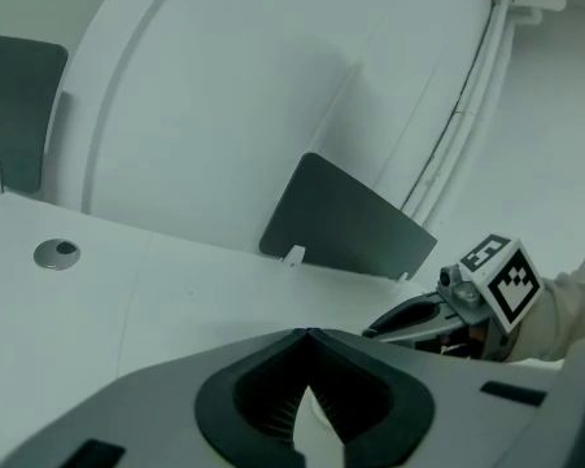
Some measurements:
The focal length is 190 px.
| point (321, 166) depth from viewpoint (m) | 0.378 |
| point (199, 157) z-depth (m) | 0.387 |
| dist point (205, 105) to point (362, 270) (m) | 0.622 |
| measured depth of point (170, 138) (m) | 0.343 |
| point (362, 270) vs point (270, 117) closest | point (270, 117) |
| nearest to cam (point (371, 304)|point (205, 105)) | point (205, 105) |
